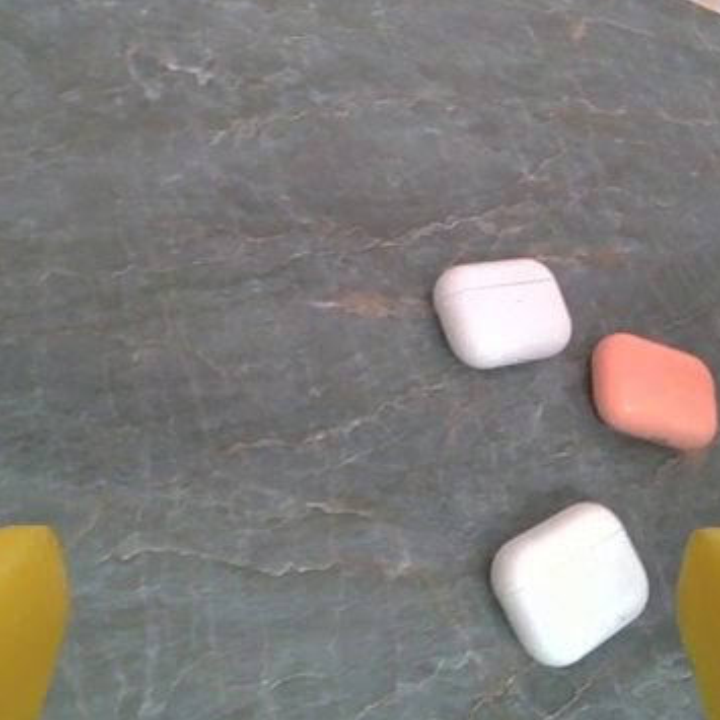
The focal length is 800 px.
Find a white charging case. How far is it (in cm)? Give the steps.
Location: (504, 315)
Edges: (493, 263), (512, 365)
Span in the image = √((512 − 493)² + (365 − 263)²) = 104 px
Physical span ≈ 4.3 cm
Depth = focal length × physical span / span in the image = 800 × 4.3 / 104 = 33.1 cm
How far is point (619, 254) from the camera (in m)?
0.400
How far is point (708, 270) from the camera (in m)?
0.422
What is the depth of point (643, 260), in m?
0.406
